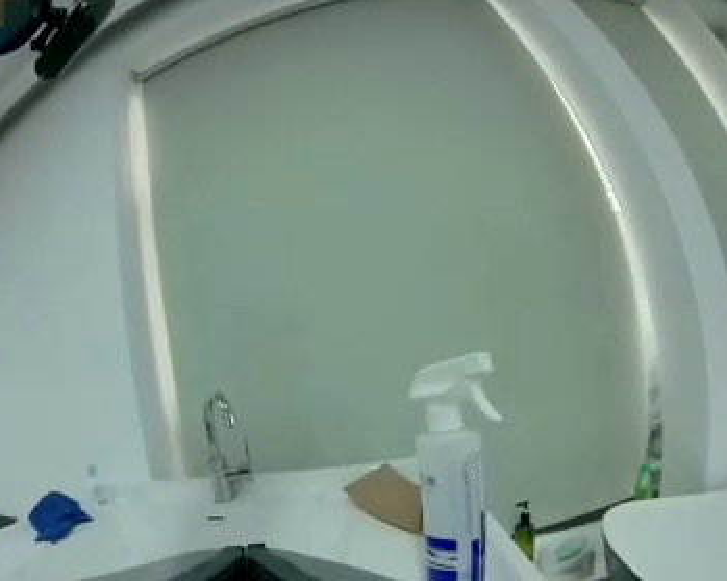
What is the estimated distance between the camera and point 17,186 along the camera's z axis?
93.3 centimetres

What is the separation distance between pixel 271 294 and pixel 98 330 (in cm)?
55.8

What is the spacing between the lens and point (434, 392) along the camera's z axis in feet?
0.931

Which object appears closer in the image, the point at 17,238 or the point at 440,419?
the point at 440,419

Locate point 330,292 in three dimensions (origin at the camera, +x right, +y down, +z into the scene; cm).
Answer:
(-9.4, 0.5, 92.7)

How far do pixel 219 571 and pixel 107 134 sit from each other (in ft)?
4.730

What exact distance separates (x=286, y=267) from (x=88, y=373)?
713mm

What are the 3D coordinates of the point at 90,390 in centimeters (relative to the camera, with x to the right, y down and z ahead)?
(-81.2, 25.8, 66.5)

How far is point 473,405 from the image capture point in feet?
0.848

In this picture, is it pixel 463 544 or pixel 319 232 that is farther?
pixel 319 232

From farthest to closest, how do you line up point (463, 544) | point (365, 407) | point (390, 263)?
point (390, 263)
point (365, 407)
point (463, 544)

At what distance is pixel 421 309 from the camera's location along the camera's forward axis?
0.922 metres

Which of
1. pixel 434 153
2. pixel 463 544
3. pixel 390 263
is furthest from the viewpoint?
pixel 434 153

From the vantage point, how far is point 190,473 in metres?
0.759

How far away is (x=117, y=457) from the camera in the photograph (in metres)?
0.609

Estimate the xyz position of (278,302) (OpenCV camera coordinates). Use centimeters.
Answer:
(-24.8, 3.1, 91.7)

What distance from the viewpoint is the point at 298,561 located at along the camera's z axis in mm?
73

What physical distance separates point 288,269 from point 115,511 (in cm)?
85.6

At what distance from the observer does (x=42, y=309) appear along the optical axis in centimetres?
74.5

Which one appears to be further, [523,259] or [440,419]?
[523,259]

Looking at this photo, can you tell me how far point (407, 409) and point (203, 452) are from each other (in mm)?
642

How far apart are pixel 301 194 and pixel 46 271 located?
964mm

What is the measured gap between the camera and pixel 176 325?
2.943ft
